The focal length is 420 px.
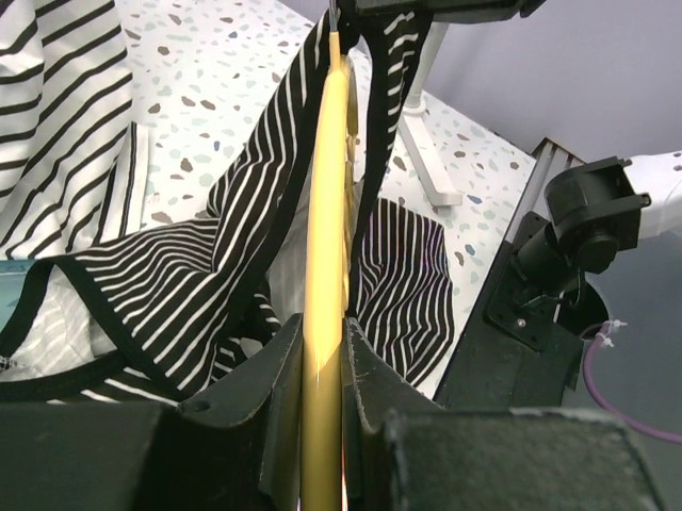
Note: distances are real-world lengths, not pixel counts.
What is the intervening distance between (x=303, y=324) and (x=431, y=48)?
48.8 cm

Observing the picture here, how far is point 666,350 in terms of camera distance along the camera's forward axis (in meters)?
0.480

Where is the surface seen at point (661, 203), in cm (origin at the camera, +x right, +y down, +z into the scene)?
(26.5, -4.7, 34.7)

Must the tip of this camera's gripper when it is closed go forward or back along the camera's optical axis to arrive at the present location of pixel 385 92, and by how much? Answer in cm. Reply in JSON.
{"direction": "forward", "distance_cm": 6.1}

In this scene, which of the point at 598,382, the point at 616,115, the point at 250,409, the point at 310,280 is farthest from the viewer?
the point at 616,115

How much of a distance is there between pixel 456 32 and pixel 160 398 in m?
0.652

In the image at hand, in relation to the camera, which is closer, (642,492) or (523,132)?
(642,492)

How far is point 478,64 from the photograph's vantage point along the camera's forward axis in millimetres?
647

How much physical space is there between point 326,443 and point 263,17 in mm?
700

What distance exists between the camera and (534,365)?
416 millimetres

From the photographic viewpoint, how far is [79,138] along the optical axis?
358mm

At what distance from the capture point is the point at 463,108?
2.304 ft

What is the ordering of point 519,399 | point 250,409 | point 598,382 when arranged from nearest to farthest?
point 250,409, point 519,399, point 598,382

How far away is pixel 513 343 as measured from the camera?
0.426m

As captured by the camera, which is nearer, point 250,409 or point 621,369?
point 250,409

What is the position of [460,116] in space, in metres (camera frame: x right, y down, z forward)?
(0.177, -0.223, 0.649)

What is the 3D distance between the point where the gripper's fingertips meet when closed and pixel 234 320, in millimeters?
110

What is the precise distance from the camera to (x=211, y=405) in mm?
73

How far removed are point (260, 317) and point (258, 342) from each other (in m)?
0.016

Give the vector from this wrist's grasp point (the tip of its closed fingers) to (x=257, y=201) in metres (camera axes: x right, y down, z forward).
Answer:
(-0.047, -0.059, 0.104)

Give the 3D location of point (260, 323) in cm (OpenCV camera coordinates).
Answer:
(-5.6, 4.1, 26.8)

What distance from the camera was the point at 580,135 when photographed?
0.643 m

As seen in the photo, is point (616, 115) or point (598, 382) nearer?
point (598, 382)

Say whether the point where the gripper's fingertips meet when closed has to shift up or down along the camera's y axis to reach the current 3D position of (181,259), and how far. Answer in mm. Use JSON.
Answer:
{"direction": "up", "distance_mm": 24}

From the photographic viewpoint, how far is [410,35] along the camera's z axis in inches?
8.00

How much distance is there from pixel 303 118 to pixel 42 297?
0.178 m

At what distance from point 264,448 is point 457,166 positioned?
0.560 m
